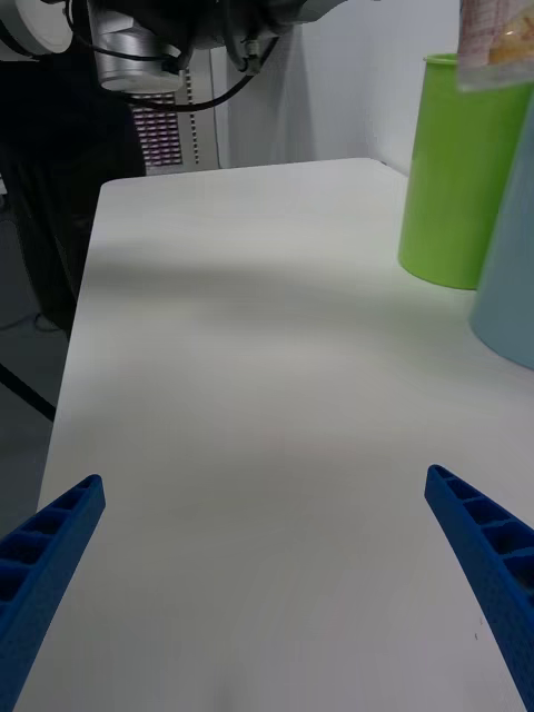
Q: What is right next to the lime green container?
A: A pale blue container stands next to it, at the right edge of the photo.
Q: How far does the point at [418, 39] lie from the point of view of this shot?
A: 719 mm
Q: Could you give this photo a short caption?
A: Gripper's view over a mostly empty white table
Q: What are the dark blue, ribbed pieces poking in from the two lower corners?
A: They look like the fingers of the gripper that the camera is mounted on.
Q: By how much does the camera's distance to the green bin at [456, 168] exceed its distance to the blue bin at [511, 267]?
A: 87 mm
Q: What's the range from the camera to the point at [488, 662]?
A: 205 mm
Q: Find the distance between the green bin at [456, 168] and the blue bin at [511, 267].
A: 148 mm
